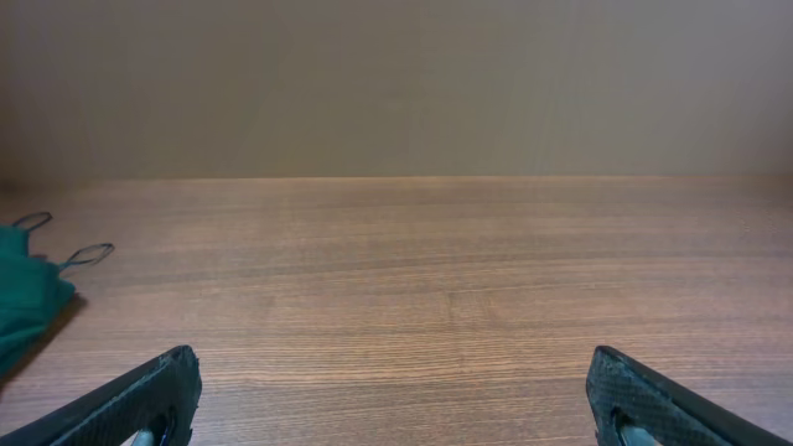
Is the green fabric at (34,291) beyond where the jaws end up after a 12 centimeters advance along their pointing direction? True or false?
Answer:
True
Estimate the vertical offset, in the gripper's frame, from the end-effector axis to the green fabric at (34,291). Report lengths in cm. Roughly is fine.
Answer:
Move 12 centimeters down.
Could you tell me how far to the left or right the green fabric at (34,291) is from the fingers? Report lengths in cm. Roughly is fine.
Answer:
About 30 centimeters left.
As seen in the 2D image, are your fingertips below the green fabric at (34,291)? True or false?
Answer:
True.
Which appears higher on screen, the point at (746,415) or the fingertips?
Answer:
The fingertips are higher in the image.
